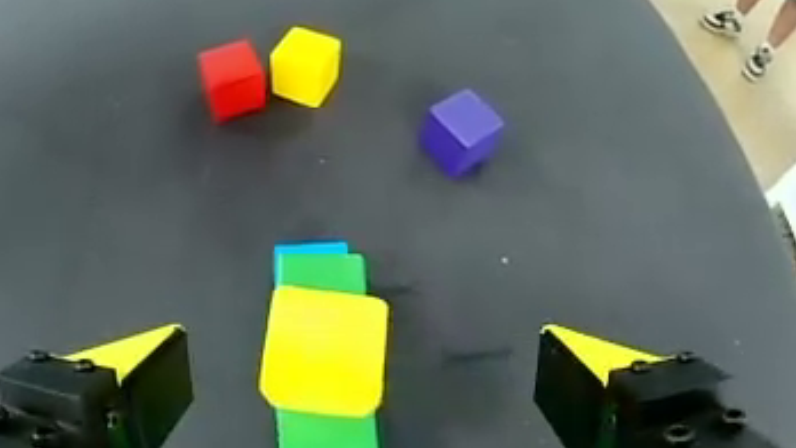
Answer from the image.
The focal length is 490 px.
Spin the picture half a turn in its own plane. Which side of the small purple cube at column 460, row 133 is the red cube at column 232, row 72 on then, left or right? Right
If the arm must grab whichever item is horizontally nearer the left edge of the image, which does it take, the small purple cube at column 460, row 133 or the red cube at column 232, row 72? The red cube
